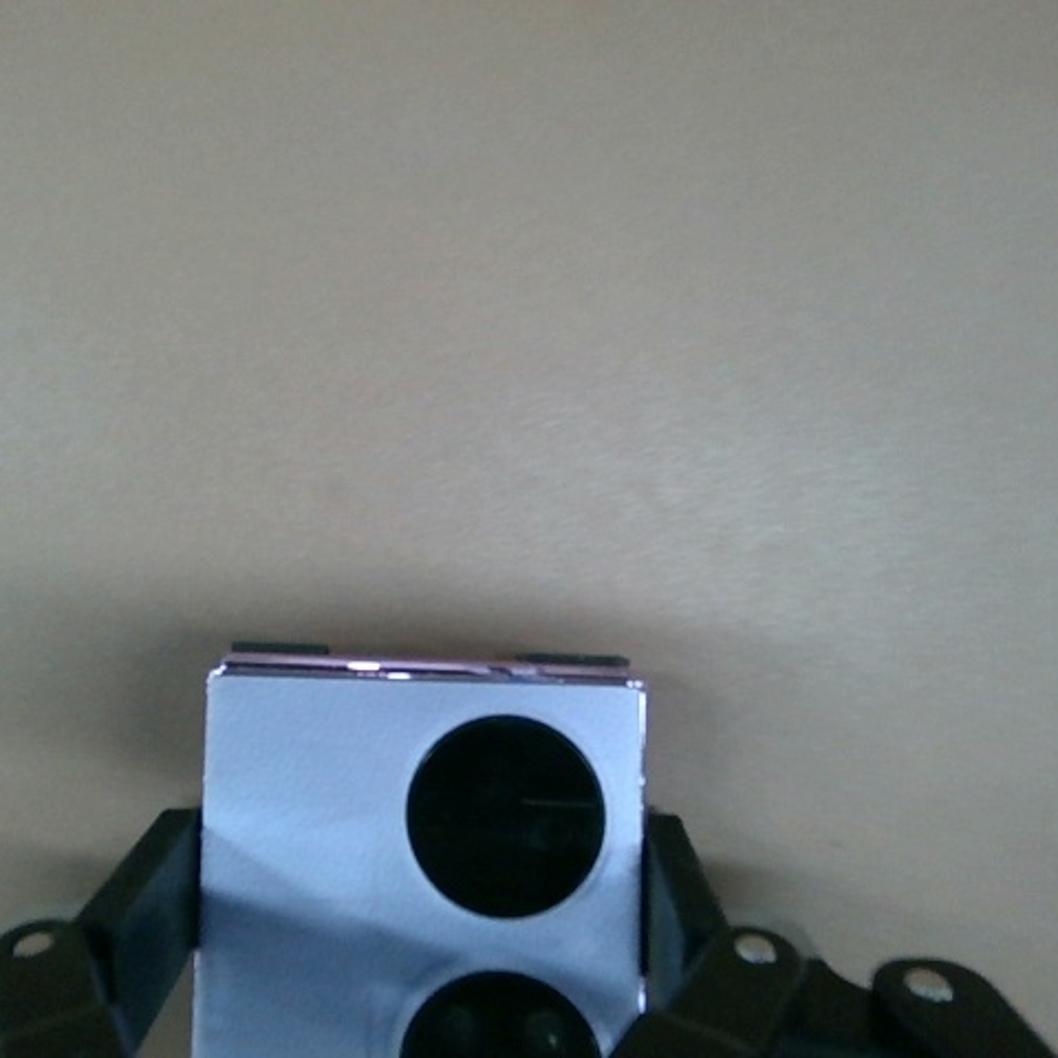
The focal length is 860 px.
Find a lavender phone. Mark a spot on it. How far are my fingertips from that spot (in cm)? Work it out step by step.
Where the fingertips would meet: pixel (427, 843), depth ≈ 16.4 cm
Lavender phone: pixel (424, 847), depth ≈ 14.2 cm
Forward = object depth − fingertip depth = 14.2 − 16.4 = -2.2 cm
Right of the fingertips ≈ 0.1 cm
Down from the fingertips ≈ -0.7 cm
Distance = √(forward² + right² + down²) = √((-2.2)² + 0.1² + (-0.7)²) = 2.3 cm
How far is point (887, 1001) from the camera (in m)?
0.098
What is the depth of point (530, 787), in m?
0.142
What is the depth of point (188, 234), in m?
0.171
